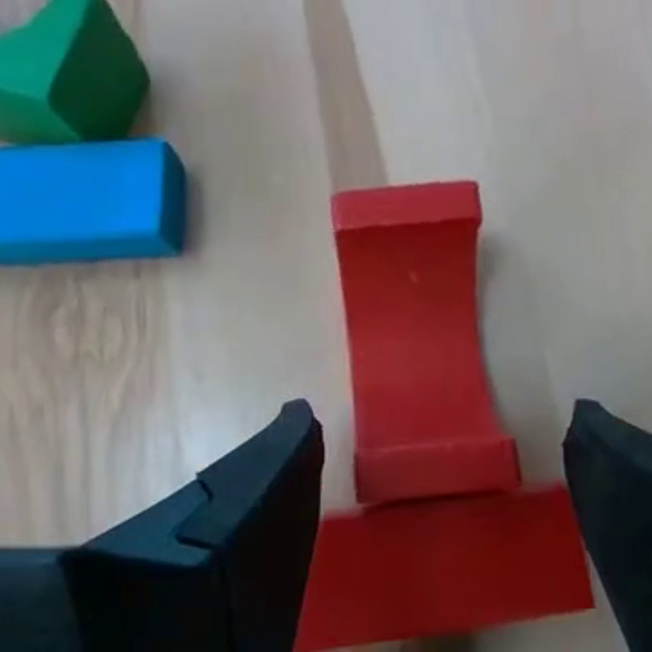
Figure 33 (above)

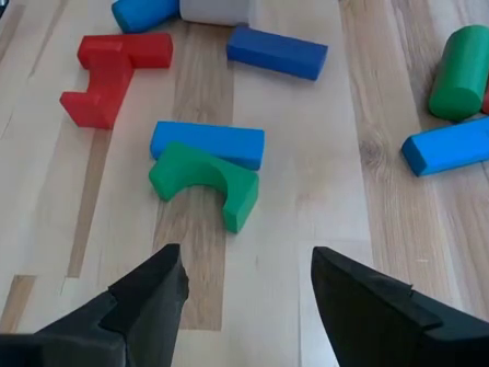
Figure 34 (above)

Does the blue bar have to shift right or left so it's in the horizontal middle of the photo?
left
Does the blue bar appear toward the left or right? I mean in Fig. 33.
left
